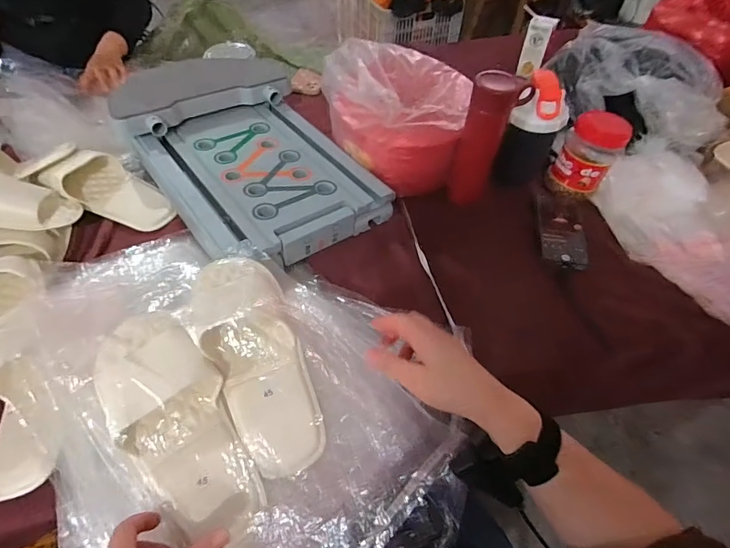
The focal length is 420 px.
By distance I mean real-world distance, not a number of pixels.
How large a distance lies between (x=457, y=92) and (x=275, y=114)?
1.191 ft

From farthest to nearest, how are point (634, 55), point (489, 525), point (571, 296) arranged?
1. point (634, 55)
2. point (571, 296)
3. point (489, 525)

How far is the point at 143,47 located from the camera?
126.5cm

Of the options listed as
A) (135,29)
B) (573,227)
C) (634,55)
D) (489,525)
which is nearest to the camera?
(489,525)

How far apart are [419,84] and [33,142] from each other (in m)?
0.75

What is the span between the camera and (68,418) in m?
0.45

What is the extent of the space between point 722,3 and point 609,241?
3.219 ft

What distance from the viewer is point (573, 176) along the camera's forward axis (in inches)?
31.31

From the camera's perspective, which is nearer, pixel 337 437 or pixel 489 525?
pixel 337 437

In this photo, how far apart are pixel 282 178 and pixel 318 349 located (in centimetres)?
33.9

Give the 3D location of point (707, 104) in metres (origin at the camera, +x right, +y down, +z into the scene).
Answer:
(0.651, -0.322, 0.822)

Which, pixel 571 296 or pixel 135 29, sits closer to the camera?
pixel 571 296

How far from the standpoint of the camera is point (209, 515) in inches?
16.04

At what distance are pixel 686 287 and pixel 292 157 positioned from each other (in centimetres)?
70.1

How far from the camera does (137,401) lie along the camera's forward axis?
41.9cm

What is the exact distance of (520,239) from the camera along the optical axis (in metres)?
0.75

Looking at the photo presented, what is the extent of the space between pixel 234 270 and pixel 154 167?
295 millimetres

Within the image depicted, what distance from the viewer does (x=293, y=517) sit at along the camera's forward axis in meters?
0.37

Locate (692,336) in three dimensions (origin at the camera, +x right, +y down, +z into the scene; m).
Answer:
(0.482, 0.093, 0.637)

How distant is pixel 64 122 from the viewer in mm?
758

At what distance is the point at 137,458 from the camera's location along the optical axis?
1.450 ft

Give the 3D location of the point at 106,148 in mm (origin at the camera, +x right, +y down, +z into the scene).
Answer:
(-499, -242, 808)

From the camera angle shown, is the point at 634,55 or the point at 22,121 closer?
the point at 22,121
